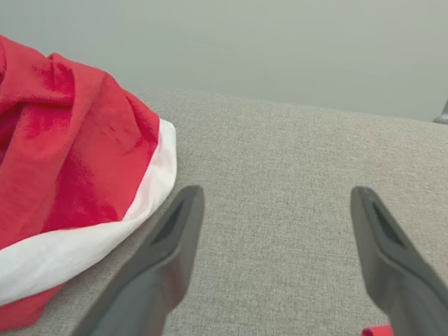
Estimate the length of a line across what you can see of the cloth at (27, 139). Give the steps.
Real size: about 14.0 cm
Edge pixels: (14, 42), (50, 297)
Size in the image = sqrt((50 - 14)^2 + (297 - 42)^2) = 258 px
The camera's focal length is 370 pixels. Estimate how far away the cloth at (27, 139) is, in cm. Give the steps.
Depth = focal length * real size / size in the image = 370 * 14.0 / 258 = 20.1 cm
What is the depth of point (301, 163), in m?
0.317
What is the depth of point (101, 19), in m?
0.667
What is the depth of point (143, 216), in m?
0.224
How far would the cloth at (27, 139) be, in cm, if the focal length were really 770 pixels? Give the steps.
Depth = focal length * real size / size in the image = 770 * 14.0 / 258 = 41.8 cm
